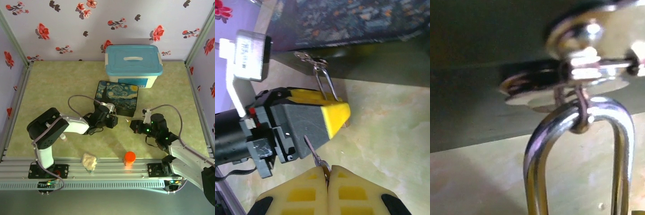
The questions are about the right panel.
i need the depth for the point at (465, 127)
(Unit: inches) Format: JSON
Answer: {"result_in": 2.9}
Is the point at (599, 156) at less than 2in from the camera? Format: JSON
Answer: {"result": false}
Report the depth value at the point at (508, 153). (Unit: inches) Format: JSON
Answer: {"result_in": 4.1}
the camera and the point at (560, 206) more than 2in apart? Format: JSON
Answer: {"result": true}
